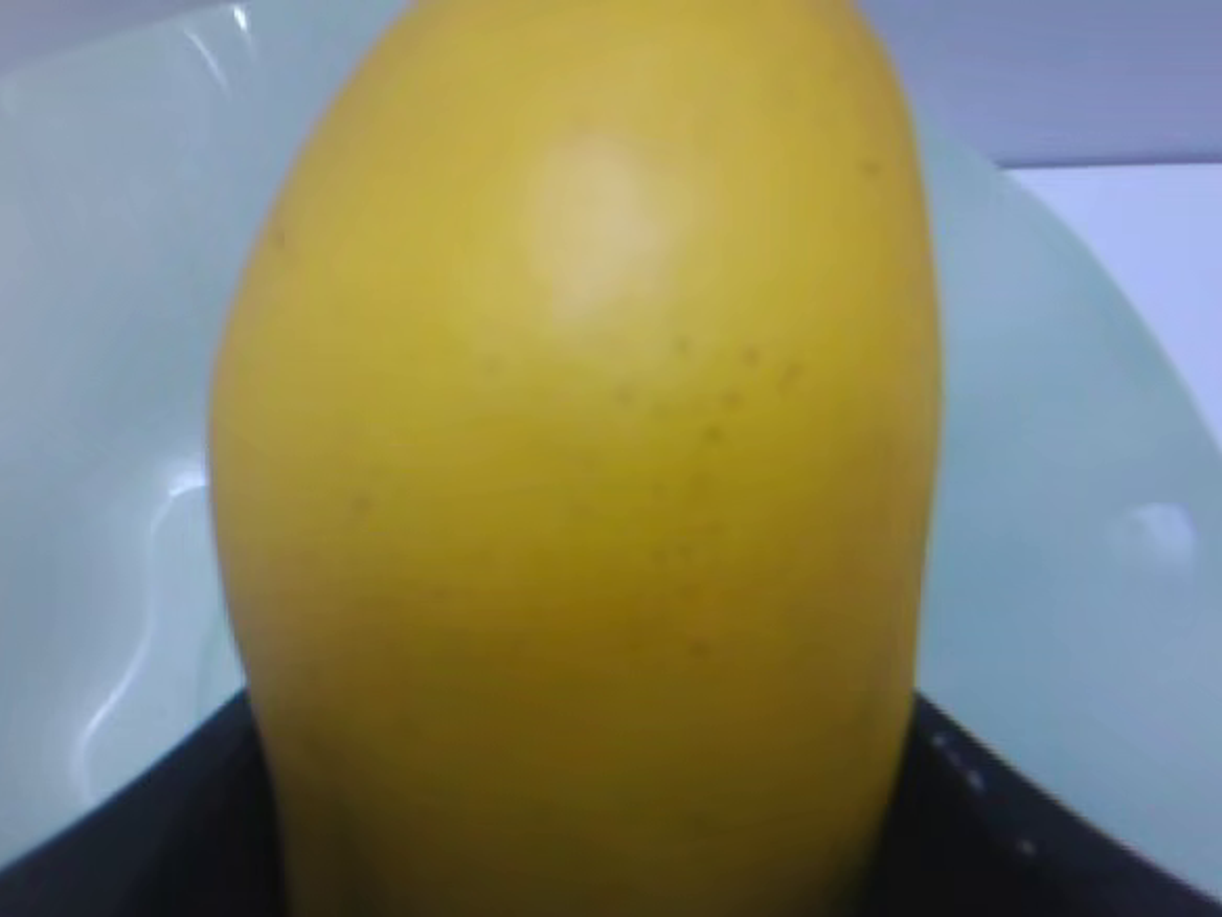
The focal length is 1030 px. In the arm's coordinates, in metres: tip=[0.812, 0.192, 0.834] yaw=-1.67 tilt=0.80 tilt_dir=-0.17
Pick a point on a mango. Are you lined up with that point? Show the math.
Mango: at (586, 524)
Going straight down, the gripper lands at: (572, 736)
Offset right in the picture: about -0.004 m
Offset up in the picture: about 0.004 m
Picture right, in the arm's axes = (cos(yaw), sin(yaw)) = (cos(-1.67), sin(-1.67)) = (-0.099, -0.995)
Picture up, in the arm's axes = (-sin(yaw), cos(yaw)) = (0.995, -0.099)
Move = offset right * picture right + offset up * picture up = -0.004 * (-0.099, -0.995) + 0.004 * (0.995, -0.099) = (0.004, 0.004) m
Target = tip + move = (0.812, 0.192) + (0.004, 0.004) = (0.816, 0.196) m
Length of the move = sqrt(0.004^2 + 0.004^2) = 0.006 m
Lined up (within 0.02 m)? 0.006 < 0.02, so yes
